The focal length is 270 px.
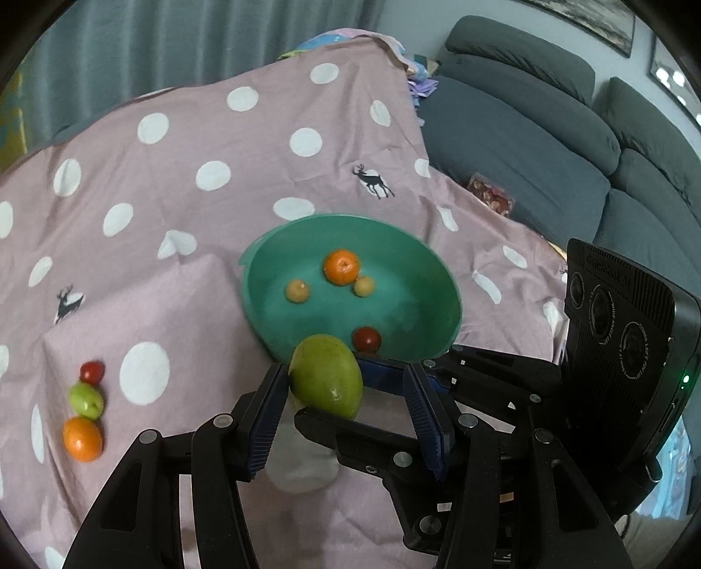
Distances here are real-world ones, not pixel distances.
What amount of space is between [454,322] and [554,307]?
1.137 feet

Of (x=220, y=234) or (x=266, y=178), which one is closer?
(x=220, y=234)

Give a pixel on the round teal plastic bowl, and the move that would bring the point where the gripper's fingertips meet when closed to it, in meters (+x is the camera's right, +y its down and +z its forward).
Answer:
(416,315), offset (0.081, -0.015, 0.182)

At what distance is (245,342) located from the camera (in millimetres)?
235

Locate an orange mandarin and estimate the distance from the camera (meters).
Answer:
[341, 266], 0.315 meters

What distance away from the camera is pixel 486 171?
0.56 metres

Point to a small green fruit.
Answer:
(86, 401)

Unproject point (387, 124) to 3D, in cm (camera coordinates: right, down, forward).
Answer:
(9.2, -40.5, 52.7)

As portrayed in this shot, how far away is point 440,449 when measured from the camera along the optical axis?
70 mm

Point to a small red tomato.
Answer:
(92,371)

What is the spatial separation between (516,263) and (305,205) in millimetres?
449

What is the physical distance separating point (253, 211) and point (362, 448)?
0.41m

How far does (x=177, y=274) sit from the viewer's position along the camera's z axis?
271mm

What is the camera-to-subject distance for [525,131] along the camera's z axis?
54.3 centimetres

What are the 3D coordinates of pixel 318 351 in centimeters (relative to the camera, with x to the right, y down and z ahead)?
(-1.3, 2.3, 11.9)

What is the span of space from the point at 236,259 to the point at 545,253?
649mm

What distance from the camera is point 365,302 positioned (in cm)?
32.7

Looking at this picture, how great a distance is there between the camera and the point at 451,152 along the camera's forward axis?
59.0 cm

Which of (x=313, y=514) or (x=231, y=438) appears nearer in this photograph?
(x=231, y=438)

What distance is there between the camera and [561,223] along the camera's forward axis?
50.7 centimetres

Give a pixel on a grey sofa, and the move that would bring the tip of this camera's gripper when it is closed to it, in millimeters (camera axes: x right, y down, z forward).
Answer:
[547, 145], offset (575, -479, 392)

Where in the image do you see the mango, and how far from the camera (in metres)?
(326, 377), 0.111 metres

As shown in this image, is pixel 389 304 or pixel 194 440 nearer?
pixel 194 440
